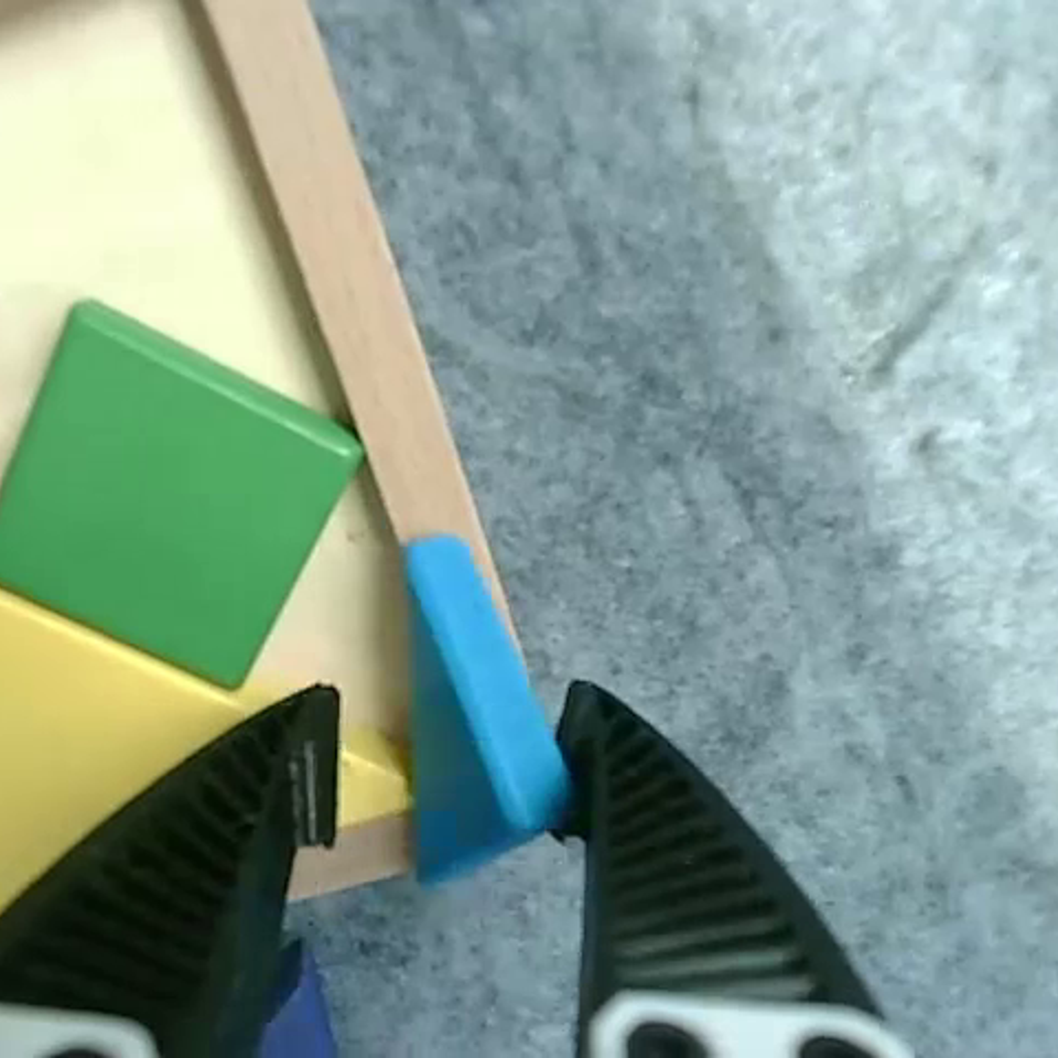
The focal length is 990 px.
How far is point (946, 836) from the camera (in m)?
0.145
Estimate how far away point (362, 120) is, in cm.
11.2
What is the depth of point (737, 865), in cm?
9.2
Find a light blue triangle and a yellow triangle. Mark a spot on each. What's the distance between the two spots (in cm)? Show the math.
Light blue triangle: pixel (490, 783), depth ≈ 11.0 cm
Yellow triangle: pixel (20, 721), depth ≈ 12.3 cm
Gap across the image ≈ 5.7 cm
Depth gap = 12.3 - 11.0 = 1.3 cm
Total distance = √(gap across the image² + depth gap²) = √(5.7² + 1.3²) = 5.8 cm
